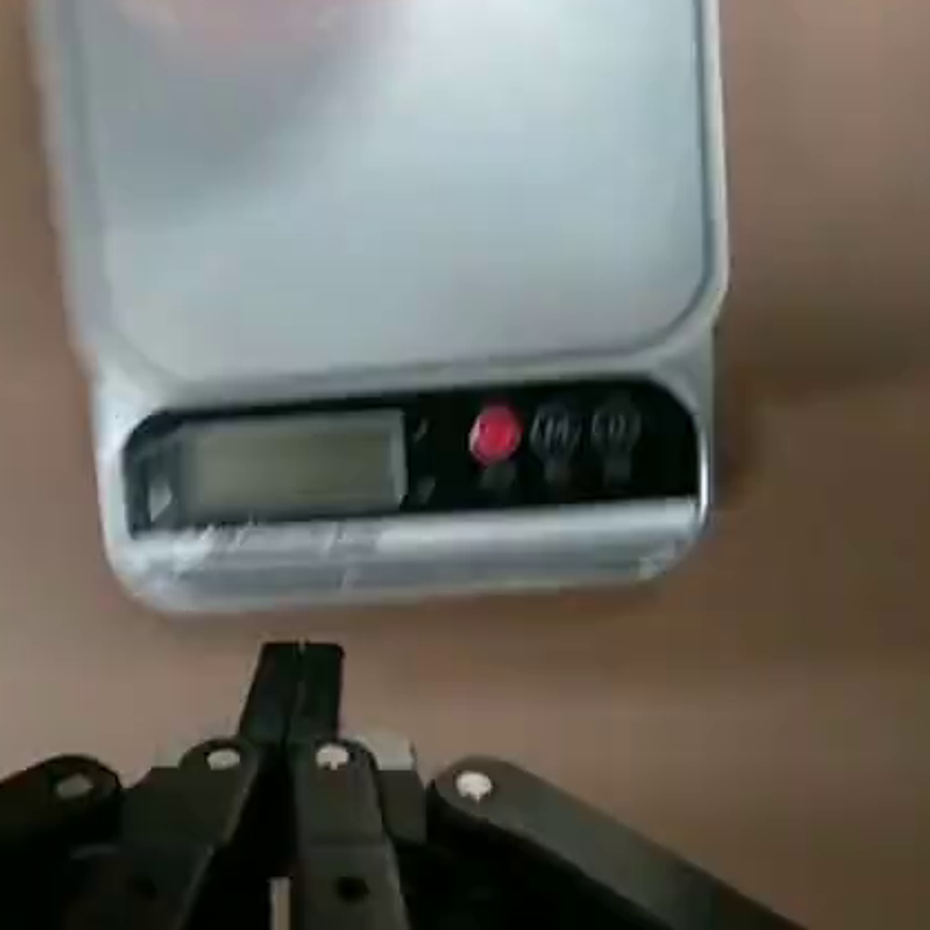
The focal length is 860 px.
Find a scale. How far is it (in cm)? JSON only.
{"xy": [387, 174], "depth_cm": 18.7}
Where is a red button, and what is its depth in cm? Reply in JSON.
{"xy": [496, 431], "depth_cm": 20.9}
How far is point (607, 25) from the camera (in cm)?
18.1
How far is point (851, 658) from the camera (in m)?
0.237
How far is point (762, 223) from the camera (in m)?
0.222
